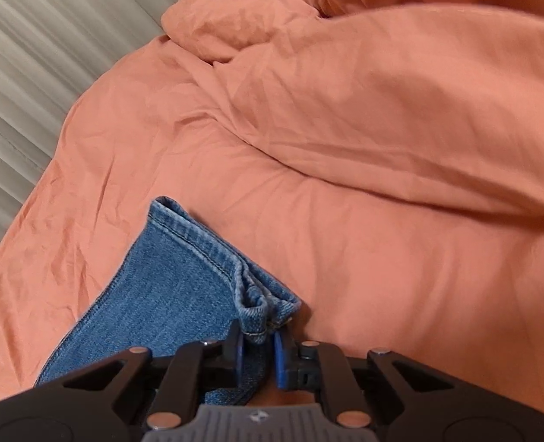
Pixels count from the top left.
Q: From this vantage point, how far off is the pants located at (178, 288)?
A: Approximately 19.8 cm.
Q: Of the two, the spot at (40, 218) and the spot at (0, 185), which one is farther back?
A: It's the spot at (0, 185).
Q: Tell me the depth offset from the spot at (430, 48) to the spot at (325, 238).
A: My estimate is 6.2 cm.
